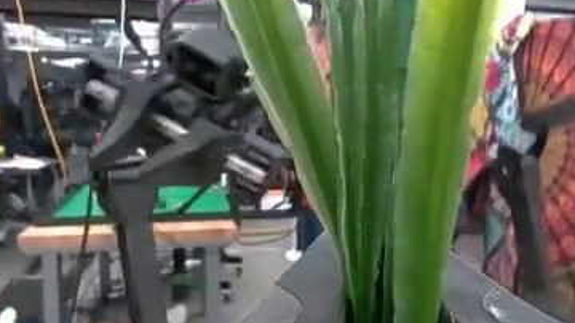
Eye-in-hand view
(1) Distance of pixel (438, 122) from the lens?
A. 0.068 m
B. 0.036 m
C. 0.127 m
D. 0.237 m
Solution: A
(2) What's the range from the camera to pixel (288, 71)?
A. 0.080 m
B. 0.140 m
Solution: A
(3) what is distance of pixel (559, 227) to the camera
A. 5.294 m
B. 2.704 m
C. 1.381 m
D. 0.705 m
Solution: B
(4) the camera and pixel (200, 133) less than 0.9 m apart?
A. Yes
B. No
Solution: A
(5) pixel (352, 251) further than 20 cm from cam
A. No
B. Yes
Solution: A
